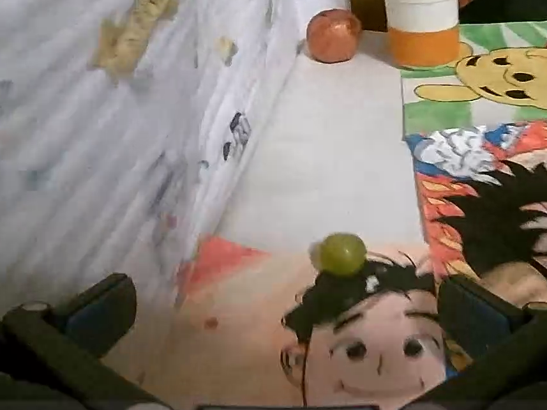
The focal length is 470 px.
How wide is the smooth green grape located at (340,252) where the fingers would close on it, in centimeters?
Approximately 2.7 cm.

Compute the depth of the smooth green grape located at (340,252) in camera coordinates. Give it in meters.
Approximately 0.256 m.

